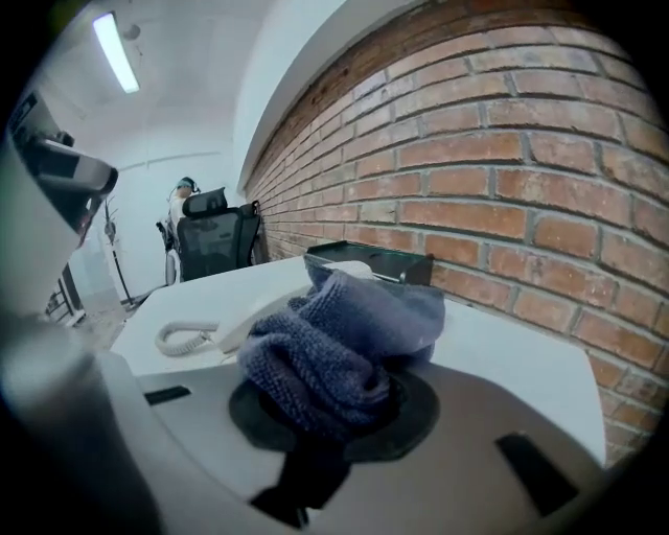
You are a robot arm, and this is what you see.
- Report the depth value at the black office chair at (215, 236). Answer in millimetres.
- approximately 855 millimetres
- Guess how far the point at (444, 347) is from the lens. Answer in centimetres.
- approximately 16.9 centimetres
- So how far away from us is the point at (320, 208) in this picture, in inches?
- approximately 22.6 inches
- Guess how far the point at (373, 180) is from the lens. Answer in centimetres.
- approximately 35.7 centimetres
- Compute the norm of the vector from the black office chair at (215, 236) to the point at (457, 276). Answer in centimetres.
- approximately 118.5 centimetres
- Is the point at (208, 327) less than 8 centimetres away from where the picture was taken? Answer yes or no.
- no
